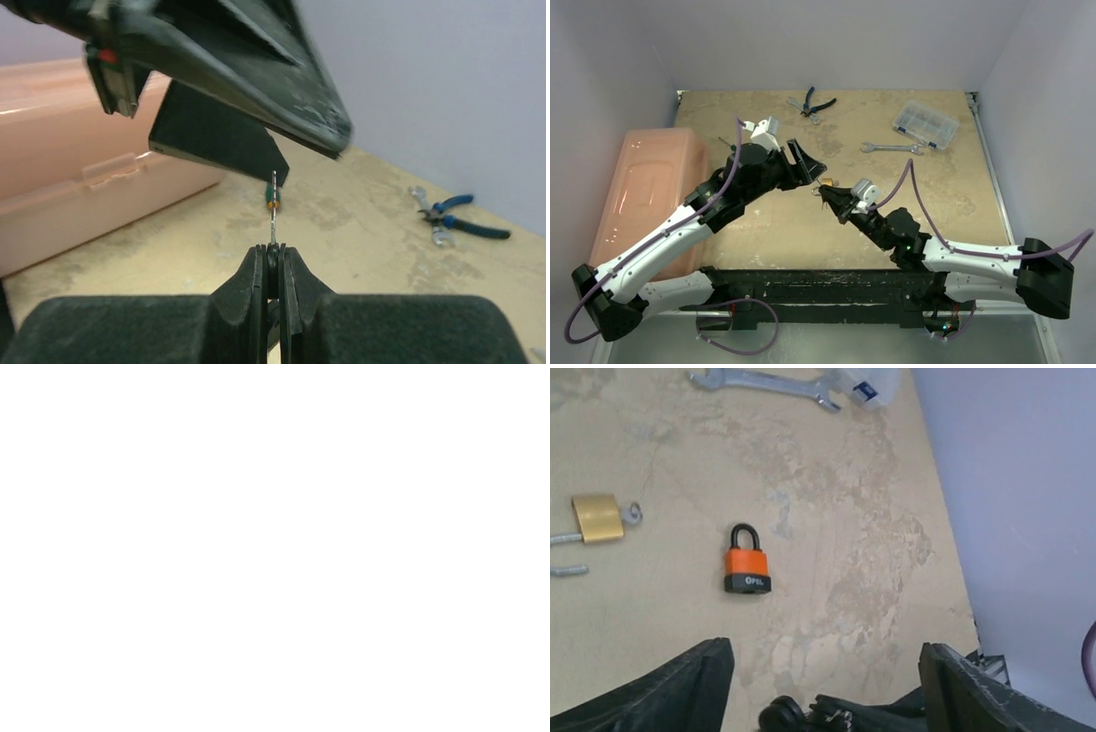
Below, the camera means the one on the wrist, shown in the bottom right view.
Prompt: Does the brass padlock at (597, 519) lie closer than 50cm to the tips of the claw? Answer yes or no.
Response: yes

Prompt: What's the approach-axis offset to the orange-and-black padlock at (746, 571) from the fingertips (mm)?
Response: approx. 216mm

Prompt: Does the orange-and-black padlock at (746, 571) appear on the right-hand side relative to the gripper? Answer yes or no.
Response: no

